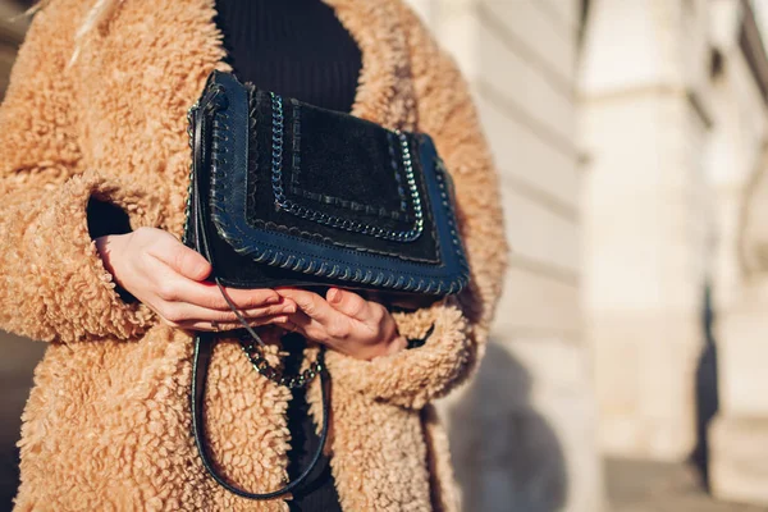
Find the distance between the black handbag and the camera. 89.8 centimeters
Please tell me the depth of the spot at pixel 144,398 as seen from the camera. 84.3 centimeters
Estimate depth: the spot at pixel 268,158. 89.1 centimeters
